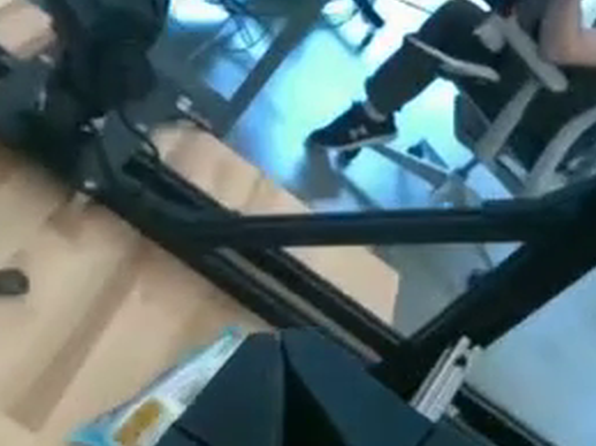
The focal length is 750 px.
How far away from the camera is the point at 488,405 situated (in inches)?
28.26

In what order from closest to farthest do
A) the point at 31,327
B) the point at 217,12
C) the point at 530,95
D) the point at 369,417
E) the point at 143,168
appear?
the point at 369,417, the point at 31,327, the point at 143,168, the point at 530,95, the point at 217,12

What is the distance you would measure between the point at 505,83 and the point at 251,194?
5.359 ft

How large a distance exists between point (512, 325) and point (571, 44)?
170.5 cm

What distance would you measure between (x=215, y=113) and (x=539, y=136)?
95.9 cm

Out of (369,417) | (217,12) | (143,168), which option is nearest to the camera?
(369,417)

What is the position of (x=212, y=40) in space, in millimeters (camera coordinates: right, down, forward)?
(-297, -623, 2540)

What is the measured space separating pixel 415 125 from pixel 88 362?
2469 millimetres

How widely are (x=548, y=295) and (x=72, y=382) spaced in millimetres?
349

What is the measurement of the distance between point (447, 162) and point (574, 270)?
228.2 cm

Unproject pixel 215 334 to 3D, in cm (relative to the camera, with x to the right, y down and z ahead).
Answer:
(-6.9, 9.0, 59.9)

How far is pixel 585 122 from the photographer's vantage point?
221.2 cm

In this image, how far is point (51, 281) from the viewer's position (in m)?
0.535

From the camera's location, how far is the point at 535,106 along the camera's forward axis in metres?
2.236

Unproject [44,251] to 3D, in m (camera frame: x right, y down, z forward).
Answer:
(-0.193, 0.022, 0.550)

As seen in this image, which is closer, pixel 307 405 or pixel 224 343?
pixel 307 405

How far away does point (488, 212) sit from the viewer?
1.807 feet

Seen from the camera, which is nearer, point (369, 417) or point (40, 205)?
point (369, 417)

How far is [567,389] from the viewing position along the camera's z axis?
258.5cm

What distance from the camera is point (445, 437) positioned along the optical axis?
7.3 centimetres

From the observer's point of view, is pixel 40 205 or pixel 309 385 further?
pixel 40 205

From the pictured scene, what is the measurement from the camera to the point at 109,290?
0.564m

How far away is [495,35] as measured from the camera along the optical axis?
7.028 feet
